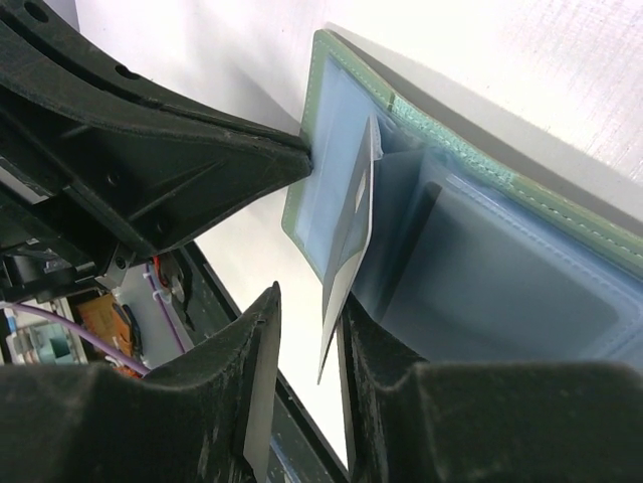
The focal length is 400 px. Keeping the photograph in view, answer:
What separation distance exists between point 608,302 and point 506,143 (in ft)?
0.16

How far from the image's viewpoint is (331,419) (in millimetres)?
245

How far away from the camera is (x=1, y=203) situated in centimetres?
13.7

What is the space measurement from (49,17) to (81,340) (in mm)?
2372

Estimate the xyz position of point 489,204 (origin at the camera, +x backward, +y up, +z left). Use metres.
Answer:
(-0.119, 0.012, -0.050)

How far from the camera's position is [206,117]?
15.9 cm

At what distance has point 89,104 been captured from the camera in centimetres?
13.4

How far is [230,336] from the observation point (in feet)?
0.32

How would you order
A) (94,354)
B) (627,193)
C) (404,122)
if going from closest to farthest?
(627,193) → (404,122) → (94,354)

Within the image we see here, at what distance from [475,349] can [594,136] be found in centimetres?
7.8

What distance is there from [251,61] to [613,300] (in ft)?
0.60

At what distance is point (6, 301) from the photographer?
346 millimetres

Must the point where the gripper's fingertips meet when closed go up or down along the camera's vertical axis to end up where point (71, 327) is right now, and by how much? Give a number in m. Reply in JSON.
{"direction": "down", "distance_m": 0.059}

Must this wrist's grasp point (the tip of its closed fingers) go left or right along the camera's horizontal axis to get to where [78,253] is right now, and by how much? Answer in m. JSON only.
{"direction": "left", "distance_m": 0.093}

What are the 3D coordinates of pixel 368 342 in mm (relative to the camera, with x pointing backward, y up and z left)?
(-91, -23, -10)

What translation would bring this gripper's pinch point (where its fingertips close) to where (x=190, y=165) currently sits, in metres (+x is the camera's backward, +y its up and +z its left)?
(-0.011, 0.051, 0.048)

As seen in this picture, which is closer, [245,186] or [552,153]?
[552,153]

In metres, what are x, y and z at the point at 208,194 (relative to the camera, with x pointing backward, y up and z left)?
(-0.173, 0.021, 0.051)

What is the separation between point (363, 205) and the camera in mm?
122

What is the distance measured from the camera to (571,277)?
0.11m

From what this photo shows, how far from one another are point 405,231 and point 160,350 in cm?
60.8

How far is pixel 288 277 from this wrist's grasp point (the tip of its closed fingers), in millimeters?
87

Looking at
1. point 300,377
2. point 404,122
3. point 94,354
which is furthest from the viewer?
point 94,354

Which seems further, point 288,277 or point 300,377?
point 300,377

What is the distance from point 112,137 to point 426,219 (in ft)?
0.39

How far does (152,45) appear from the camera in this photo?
0.994 ft

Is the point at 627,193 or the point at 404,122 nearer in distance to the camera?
the point at 627,193
